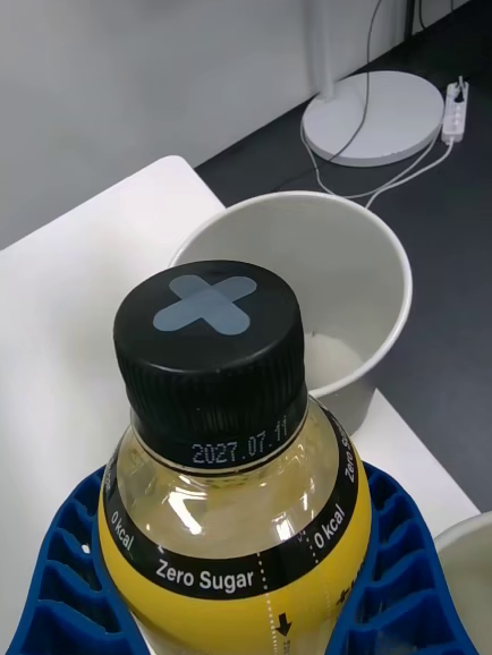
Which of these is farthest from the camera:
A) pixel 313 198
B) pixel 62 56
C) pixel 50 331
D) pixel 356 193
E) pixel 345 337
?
pixel 356 193

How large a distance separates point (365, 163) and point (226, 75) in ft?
2.152

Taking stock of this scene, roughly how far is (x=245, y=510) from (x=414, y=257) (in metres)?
1.539

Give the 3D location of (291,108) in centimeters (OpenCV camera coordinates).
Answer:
(21.2, -101.6, 205.0)

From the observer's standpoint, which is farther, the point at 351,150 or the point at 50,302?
the point at 351,150

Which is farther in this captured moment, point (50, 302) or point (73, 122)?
point (73, 122)

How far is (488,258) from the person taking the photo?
143.7 centimetres

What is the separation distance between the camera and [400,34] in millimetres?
2097

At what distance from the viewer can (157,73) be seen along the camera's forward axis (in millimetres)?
1592

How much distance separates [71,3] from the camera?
4.290ft

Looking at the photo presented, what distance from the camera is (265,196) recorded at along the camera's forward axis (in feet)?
1.380

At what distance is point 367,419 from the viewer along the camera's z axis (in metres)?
0.526

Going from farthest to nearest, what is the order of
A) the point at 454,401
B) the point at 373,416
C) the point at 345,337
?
the point at 454,401
the point at 345,337
the point at 373,416

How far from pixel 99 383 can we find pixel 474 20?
2.552 meters

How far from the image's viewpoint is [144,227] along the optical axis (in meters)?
0.781

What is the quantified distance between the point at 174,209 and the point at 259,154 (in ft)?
4.293

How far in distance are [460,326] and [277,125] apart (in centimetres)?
127.2

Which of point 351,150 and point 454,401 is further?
point 351,150

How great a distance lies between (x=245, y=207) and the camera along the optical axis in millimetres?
423

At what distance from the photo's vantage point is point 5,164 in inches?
59.75

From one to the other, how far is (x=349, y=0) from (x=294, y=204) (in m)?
1.905

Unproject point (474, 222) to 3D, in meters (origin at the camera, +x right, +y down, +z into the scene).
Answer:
(0.782, -0.360, 1.524)

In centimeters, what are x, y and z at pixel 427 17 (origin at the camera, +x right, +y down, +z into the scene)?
(86.9, -148.3, 211.0)
